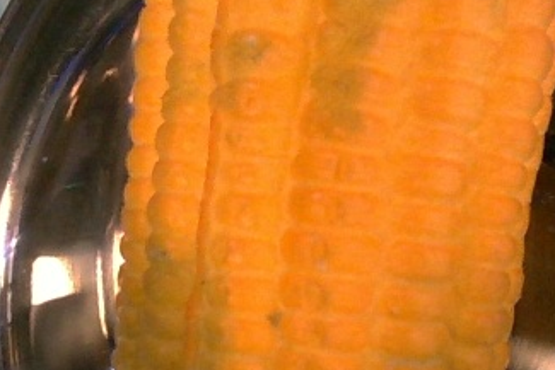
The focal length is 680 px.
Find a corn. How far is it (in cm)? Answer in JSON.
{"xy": [349, 60], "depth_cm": 6.6}
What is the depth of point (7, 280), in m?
0.21
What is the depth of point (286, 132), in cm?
6.9
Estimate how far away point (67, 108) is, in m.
0.19
